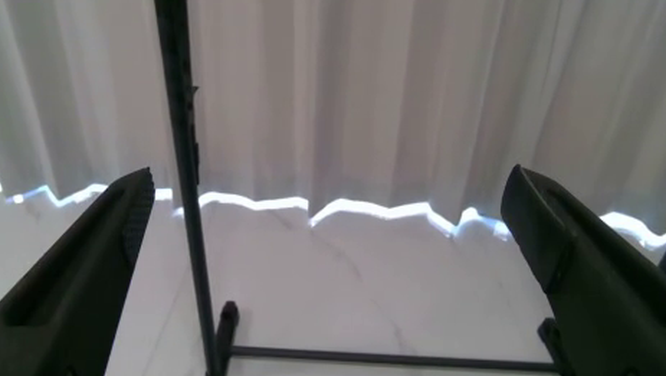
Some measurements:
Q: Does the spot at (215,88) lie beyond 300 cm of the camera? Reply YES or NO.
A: NO.
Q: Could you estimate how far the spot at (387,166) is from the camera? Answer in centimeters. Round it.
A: That's 137 cm.
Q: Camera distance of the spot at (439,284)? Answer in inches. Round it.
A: 47 in.
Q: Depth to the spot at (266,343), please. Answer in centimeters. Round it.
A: The depth is 99 cm.
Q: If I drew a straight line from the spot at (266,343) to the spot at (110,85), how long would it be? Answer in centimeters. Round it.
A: I get 81 cm.
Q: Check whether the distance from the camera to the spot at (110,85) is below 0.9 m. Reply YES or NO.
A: NO.
